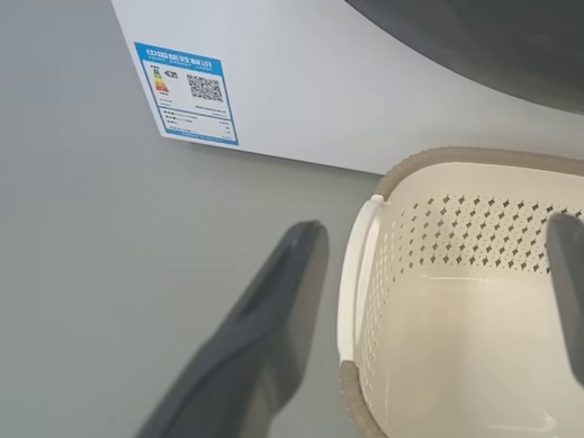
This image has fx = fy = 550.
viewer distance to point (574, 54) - 27.3 centimetres
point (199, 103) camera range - 47.1 centimetres
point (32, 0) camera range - 64.5 centimetres
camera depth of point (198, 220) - 50.6 centimetres
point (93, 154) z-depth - 54.3 centimetres
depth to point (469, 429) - 40.5 centimetres
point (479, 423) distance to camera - 40.6 centimetres
